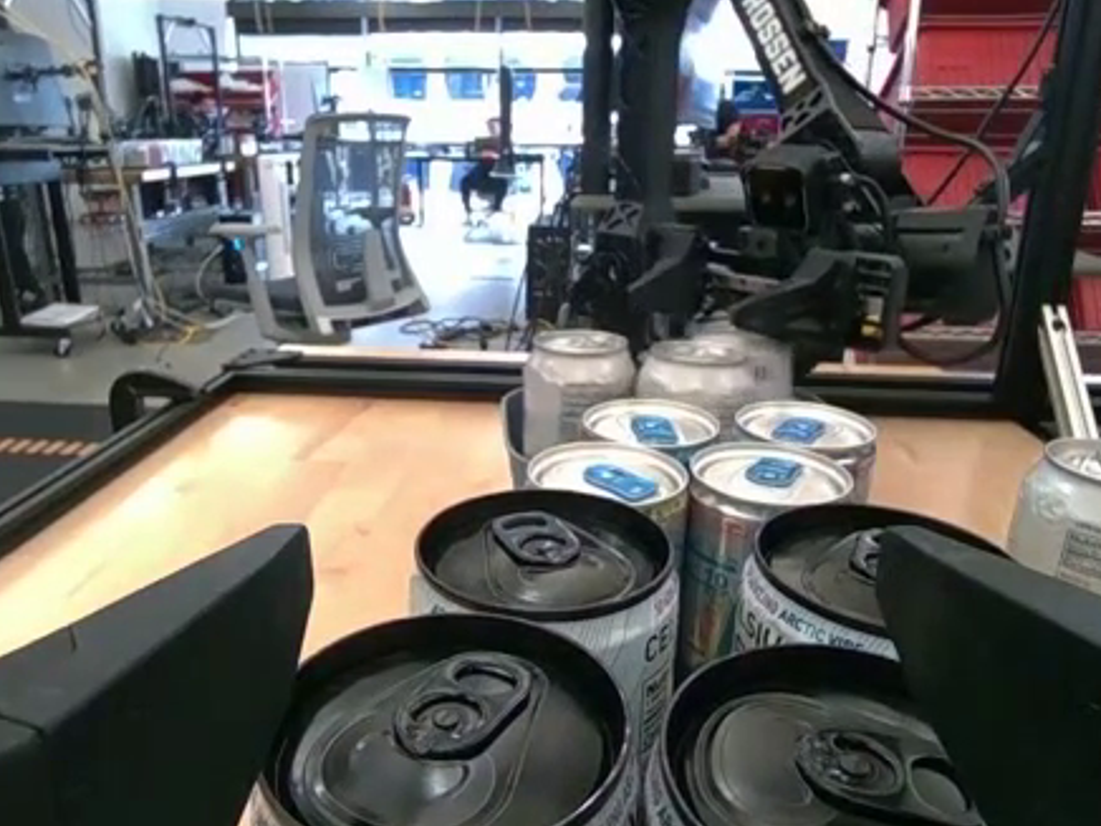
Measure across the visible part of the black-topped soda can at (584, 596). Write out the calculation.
Actual size ≈ 6.1 cm
Opposite edges: (440, 513), (672, 647)
Apparent size = √((672 - 440)² + (647 - 513)²) = 268 px
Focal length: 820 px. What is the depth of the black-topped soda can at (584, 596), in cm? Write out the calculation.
Distance from the camera = focal length · actual size / apparent size = 820 · 6.1 / 268 = 18.7 cm
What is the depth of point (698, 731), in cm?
13.5
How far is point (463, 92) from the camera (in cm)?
493.2
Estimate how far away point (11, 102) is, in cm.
395.2
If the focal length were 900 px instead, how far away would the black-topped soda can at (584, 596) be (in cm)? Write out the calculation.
Distance from the camera = focal length · actual size / apparent size = 900 · 6.1 / 268 = 20.5 cm
